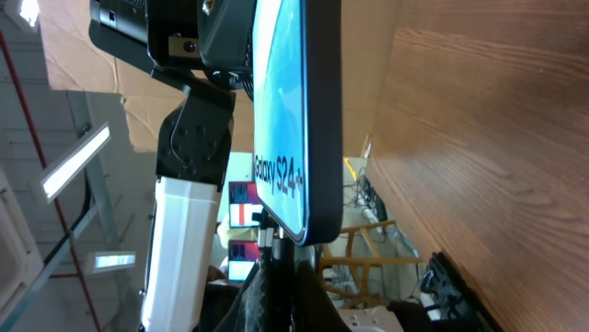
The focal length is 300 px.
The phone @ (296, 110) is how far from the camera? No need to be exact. 6 cm
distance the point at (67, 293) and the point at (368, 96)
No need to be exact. 374 cm
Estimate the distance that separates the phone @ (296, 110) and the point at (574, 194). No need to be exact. 42 cm
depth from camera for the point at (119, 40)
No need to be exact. 22 cm
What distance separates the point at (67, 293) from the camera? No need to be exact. 308 cm
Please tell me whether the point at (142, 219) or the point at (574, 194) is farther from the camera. the point at (142, 219)
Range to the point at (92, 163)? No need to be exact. 309 cm
